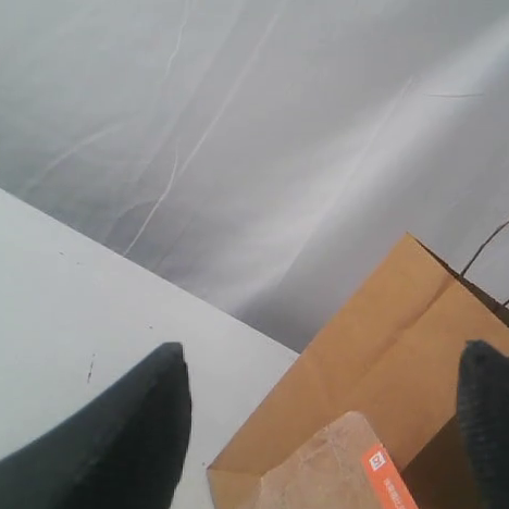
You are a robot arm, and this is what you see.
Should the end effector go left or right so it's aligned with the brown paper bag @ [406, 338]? right
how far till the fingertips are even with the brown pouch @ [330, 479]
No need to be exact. 13cm
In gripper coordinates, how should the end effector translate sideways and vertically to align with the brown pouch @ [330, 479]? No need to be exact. 1cm to the right, 16cm down
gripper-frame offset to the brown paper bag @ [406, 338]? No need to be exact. 6cm to the right, 12cm down, 22cm forward
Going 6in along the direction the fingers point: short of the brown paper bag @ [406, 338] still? yes
